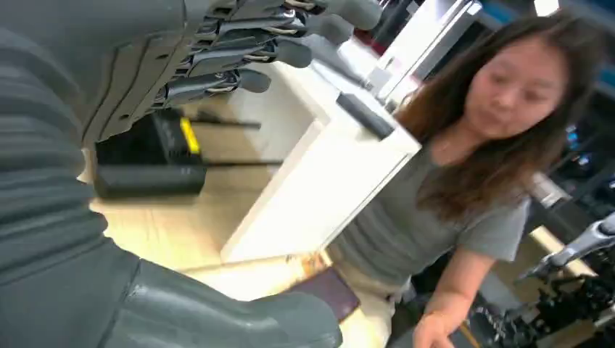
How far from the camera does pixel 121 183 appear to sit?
40.9cm
